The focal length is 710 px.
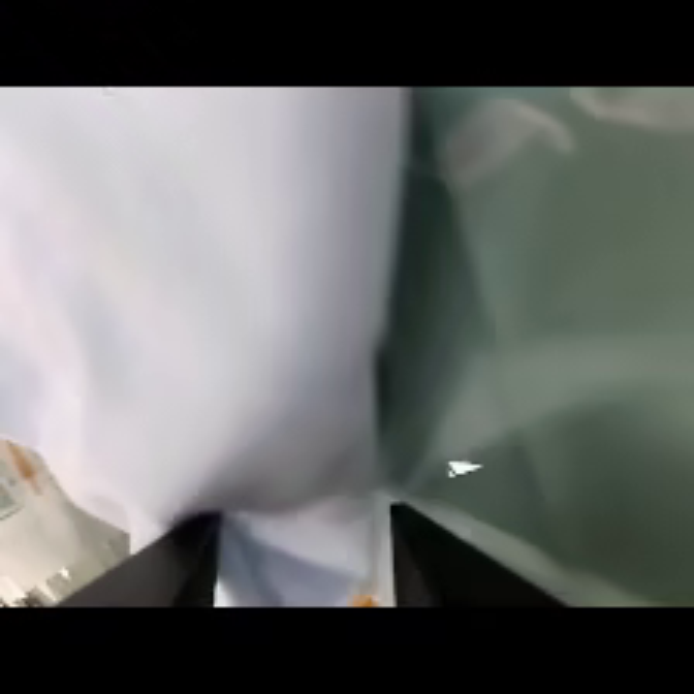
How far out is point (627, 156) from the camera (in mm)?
98

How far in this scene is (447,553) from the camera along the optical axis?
155 millimetres

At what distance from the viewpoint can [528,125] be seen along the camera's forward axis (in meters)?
0.107

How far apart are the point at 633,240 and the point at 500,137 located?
0.026 meters

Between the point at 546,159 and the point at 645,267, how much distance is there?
0.022 m

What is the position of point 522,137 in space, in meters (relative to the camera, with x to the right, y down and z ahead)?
(0.034, -0.038, 0.109)

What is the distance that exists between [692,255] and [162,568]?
0.365 feet

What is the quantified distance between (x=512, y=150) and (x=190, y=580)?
0.345 feet

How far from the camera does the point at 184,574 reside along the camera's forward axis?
148 millimetres

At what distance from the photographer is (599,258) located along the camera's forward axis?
0.358 ft

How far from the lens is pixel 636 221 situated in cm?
10.1

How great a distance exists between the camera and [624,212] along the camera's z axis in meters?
0.102

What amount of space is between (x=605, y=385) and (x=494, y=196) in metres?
0.037

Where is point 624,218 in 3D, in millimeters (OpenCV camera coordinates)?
(47, -24, 103)

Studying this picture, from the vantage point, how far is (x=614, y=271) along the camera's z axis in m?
0.108

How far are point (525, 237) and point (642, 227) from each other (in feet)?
0.068

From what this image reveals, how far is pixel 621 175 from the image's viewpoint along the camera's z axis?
0.327 ft

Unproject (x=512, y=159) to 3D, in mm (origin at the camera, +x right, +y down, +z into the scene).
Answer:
(33, -36, 112)
